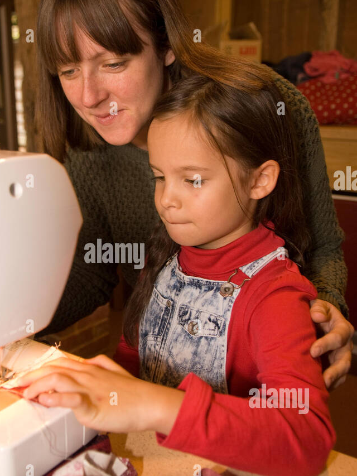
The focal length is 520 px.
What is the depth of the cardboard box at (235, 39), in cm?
291.2
